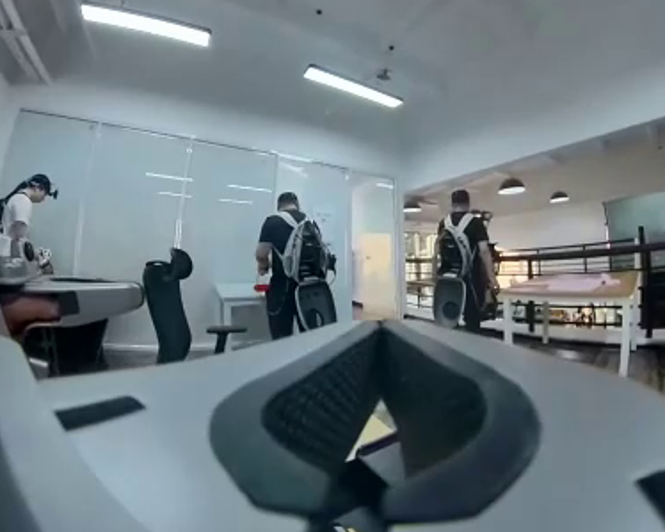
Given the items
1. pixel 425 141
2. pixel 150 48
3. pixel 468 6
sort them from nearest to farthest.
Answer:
pixel 468 6, pixel 150 48, pixel 425 141

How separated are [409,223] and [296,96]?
4.156 m

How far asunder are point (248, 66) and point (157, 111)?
128.5 cm

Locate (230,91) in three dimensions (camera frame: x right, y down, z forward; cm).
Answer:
(-138.3, -208.9, 286.9)

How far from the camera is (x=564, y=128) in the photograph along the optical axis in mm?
1871

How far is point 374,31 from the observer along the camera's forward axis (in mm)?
2271

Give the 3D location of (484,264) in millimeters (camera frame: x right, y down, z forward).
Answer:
(1323, 38, 2162)

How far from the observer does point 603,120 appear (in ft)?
4.930

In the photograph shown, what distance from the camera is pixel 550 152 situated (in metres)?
2.103

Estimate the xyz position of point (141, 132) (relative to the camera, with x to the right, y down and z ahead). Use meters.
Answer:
(-2.225, -1.333, 2.531)

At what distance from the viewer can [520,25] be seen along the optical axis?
5.733ft

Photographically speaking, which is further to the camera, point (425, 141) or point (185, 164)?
point (425, 141)

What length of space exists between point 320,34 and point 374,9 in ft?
2.155

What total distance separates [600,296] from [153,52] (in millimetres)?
4937

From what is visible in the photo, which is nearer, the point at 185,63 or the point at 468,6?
the point at 468,6

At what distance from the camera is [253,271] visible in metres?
3.229

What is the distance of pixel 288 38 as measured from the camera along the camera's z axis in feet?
7.812

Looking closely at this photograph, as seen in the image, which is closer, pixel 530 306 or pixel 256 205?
pixel 530 306

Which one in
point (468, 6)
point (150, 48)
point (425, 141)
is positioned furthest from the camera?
point (425, 141)

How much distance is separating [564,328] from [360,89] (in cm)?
340.9

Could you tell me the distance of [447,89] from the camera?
3.111m

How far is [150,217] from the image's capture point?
8.841ft

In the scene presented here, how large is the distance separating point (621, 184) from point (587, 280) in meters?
3.920
